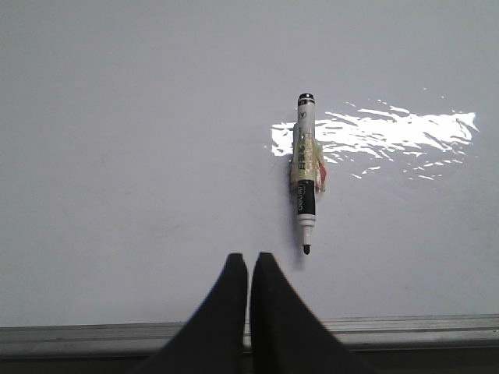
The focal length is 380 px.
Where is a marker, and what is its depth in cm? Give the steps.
Location: (304, 136)
Opposite edges: (303, 93), (305, 253)
Apparent size = √((305 − 303)² + (253 − 93)²) = 160 px
Physical size ≈ 13.5 cm
Depth = focal length × physical size ÷ apparent size = 380 × 13.5 ÷ 160 = 32.1 cm
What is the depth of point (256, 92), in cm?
36.9
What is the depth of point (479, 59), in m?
0.383
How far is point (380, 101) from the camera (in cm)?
36.5
